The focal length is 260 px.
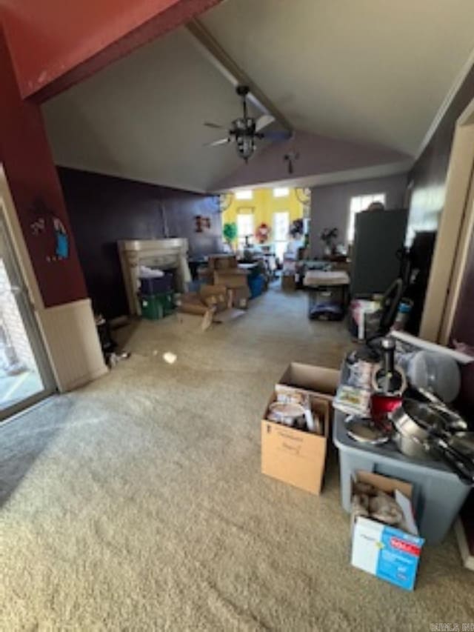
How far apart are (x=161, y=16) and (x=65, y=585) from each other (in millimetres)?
2463

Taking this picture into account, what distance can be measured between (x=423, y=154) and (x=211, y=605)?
484cm

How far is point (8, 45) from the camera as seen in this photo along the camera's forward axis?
1845 millimetres

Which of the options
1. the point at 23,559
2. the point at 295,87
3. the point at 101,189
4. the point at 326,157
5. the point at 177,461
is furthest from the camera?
the point at 326,157

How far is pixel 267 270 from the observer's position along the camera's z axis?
22.5 ft

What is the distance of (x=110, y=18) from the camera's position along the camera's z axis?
132cm

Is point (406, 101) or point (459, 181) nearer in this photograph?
point (459, 181)

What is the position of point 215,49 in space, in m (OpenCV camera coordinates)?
(-0.23, -2.81, 2.79)

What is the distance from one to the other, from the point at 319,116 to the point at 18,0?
3691mm

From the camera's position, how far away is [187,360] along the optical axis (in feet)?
9.67

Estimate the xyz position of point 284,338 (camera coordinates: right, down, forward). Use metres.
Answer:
(0.61, 0.29, 3.40)

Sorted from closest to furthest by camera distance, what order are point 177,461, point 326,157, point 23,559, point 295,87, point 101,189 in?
point 23,559 < point 177,461 < point 295,87 < point 101,189 < point 326,157

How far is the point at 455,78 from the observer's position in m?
1.97

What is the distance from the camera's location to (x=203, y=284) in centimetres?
479

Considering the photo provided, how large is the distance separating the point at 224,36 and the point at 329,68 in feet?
3.50

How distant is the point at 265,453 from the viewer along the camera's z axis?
1.45 meters

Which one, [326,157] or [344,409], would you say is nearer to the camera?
[344,409]

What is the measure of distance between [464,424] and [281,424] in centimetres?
74

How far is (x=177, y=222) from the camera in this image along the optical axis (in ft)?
19.5

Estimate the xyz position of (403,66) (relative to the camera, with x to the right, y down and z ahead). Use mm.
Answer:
(1292, -1940, 2055)

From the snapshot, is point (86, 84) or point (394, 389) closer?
point (394, 389)

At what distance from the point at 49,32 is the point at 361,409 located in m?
2.74

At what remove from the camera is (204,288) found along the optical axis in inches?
168
